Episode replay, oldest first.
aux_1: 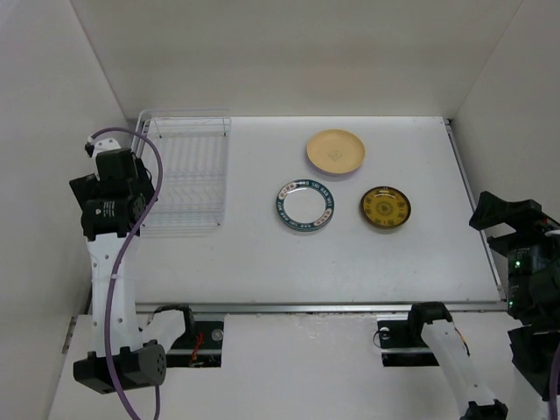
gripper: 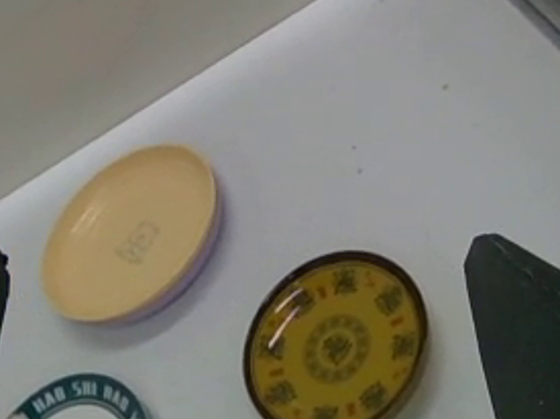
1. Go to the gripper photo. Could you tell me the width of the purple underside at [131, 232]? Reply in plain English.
The physical width of the purple underside at [131, 232] comes out to 19.8 cm.
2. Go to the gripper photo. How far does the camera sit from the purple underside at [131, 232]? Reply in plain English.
Seen from the camera, the purple underside at [131, 232] lies at a depth of 79.0 cm.
